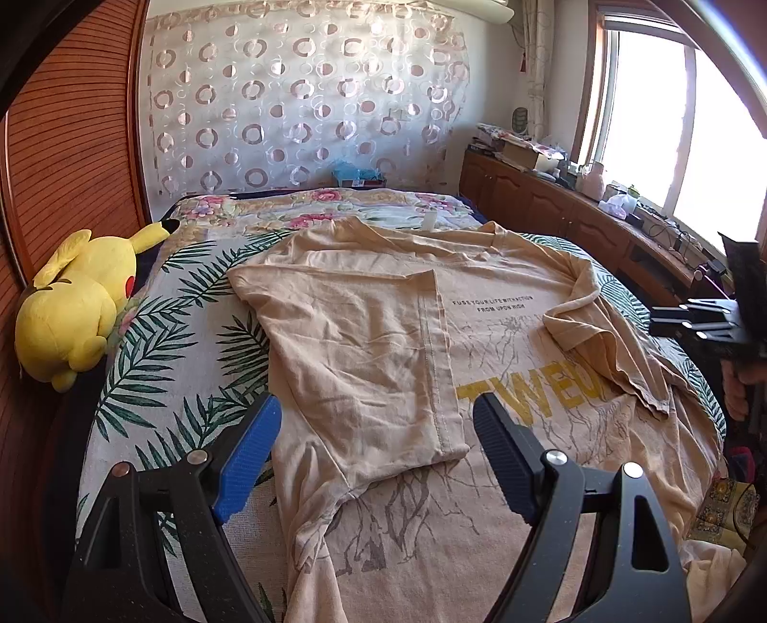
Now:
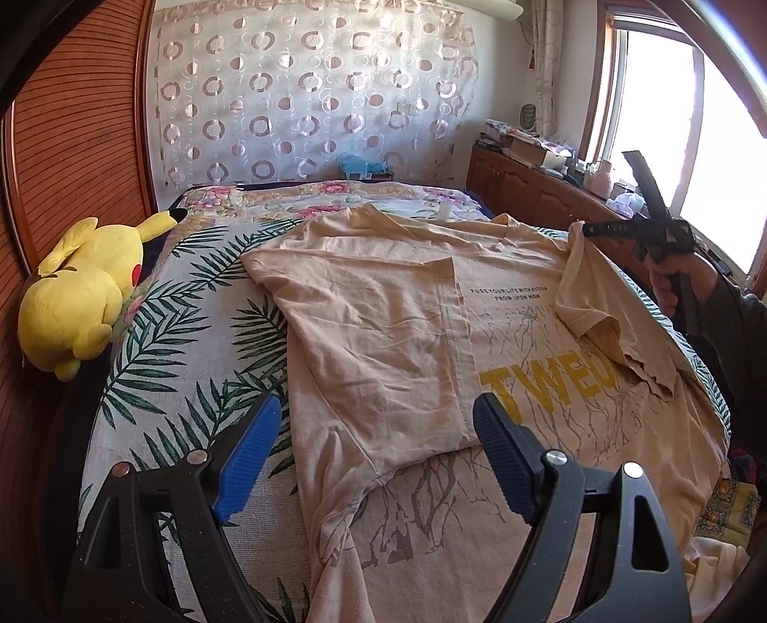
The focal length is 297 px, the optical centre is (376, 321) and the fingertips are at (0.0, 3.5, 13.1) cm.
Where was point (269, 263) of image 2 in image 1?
[253, 279]
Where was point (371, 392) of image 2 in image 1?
[347, 408]
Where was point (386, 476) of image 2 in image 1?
[358, 490]
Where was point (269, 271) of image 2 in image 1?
[253, 287]
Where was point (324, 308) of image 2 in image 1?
[304, 325]
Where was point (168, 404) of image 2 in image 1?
[158, 419]
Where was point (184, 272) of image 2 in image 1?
[173, 288]
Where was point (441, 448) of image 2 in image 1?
[414, 463]
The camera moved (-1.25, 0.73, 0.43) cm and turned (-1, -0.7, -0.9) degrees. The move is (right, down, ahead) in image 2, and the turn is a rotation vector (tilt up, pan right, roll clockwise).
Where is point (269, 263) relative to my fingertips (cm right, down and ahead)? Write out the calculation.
Same point in image 1: (253, 279)
Lens distortion: too large to triangulate
Estimated depth ≈ 24.2 cm
Right of the camera ≈ -9.2 cm
Down from the camera ≈ -5.0 cm
Offset = (right, down, depth) - fingertips = (-9.2, -5.0, 24.2) - (0.0, 3.5, 13.1) = (-9.2, -8.5, 11.1) cm
Would the fingertips close on that exact spot? no
